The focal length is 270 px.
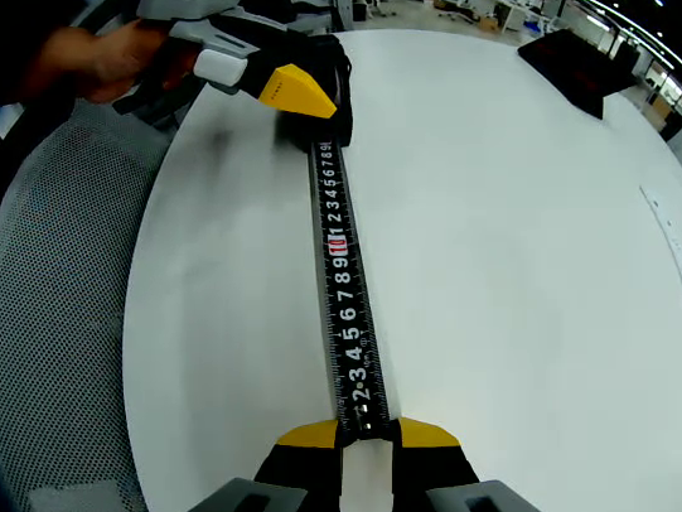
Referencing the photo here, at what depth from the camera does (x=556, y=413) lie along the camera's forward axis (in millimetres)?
99

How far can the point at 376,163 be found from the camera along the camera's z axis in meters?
0.192

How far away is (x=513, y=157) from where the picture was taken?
0.185 metres

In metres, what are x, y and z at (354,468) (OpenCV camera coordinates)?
(0.004, 0.108, 0.105)

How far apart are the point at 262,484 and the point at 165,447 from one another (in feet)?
0.443

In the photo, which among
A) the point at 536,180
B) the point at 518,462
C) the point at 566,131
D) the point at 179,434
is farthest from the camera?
the point at 566,131

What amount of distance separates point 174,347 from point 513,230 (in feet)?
0.800

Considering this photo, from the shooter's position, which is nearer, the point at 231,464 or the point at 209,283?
the point at 231,464

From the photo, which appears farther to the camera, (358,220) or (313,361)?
(358,220)

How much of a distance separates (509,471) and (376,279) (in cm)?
14.2

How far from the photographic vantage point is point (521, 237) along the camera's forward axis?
5.99 inches

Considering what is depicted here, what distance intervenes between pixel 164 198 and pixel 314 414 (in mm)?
231

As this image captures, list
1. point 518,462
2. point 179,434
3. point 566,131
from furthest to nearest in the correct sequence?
1. point 566,131
2. point 179,434
3. point 518,462

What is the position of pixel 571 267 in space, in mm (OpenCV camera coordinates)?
(163, 3, 138)

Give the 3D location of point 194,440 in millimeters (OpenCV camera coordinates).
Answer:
(-96, 109, 118)

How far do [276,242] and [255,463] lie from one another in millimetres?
136

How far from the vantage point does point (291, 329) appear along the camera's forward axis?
0.472 feet

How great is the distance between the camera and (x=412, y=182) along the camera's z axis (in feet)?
0.590

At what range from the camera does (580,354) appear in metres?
0.112

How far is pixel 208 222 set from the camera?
18.9 centimetres

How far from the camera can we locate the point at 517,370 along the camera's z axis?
117 mm

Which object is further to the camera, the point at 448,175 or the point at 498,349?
the point at 448,175

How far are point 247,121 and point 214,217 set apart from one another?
12.4 cm
